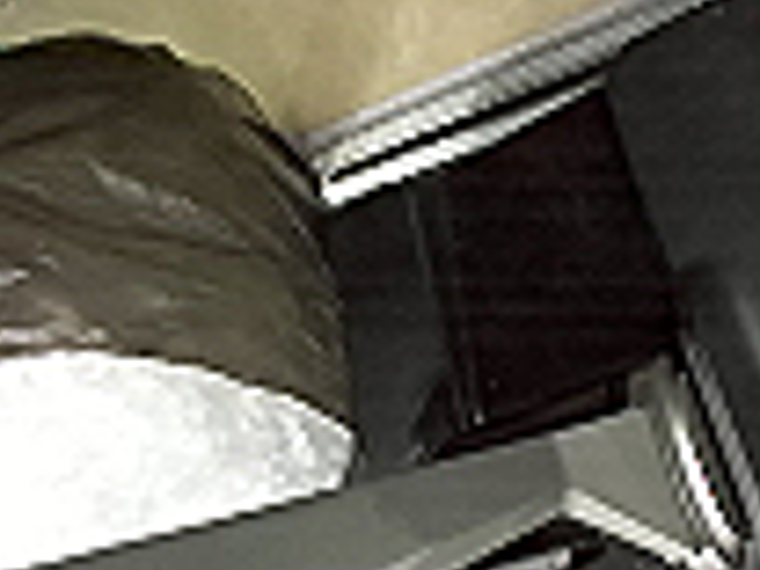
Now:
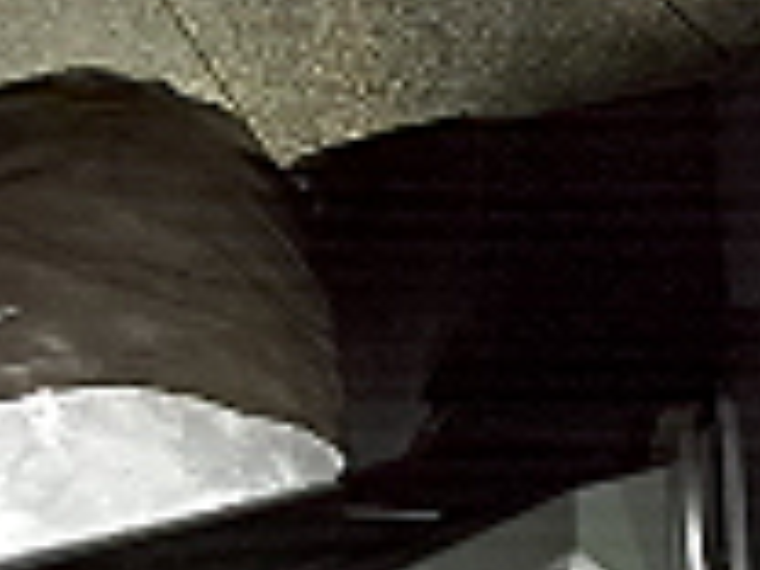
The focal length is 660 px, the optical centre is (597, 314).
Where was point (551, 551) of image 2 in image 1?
[544, 488]
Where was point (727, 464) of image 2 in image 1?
[710, 405]
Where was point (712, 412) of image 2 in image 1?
[681, 362]
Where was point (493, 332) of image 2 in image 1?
[466, 369]
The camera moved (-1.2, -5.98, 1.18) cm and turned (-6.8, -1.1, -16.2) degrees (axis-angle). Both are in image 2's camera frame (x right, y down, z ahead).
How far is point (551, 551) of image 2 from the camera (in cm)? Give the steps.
Match in image 1: (544, 488)
Lens distortion: small
Corrected for the turn = (544, 488) rotated by (6.8, 1.1, 16.2) degrees = (523, 388)
Parallax in y = 388 - 551 = -163 px
Pixels from centre = 388 - 314 = 74 px
Depth = (focal length * move down - pixels from centre * move ahead) / parallax = (660 * (-5.98) - 74 * 1.18) / (-163) = (-3946.8 - 87.32) / (-163) = -4034.12 / (-163) = 24.7 cm
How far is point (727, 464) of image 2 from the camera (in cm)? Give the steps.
Match in image 1: (710, 405)
Lens distortion: small
Corrected for the turn = (710, 405) rotated by (6.8, 1.1, 16.2) degrees = (703, 357)
Parallax in y = 357 - 464 = -107 px
Pixels from centre = 357 - 314 = 43 px
Depth = (focal length * move down - pixels from centre * move ahead) / parallax = (660 * (-5.98) - 43 * 1.18) / (-107) = (-3946.8 - 50.74) / (-107) = -3997.54 / (-107) = 37.4 cm
